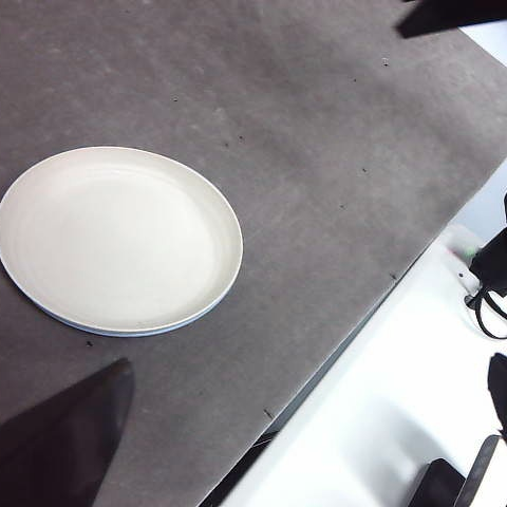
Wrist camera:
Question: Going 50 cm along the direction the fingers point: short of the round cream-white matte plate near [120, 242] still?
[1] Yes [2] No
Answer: [2] No

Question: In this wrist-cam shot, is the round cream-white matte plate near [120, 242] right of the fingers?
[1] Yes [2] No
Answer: [2] No

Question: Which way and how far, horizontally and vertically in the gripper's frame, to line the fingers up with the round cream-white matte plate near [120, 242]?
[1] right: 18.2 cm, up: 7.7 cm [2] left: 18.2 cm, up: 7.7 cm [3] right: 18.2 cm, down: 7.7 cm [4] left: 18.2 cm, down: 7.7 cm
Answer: [4] left: 18.2 cm, down: 7.7 cm

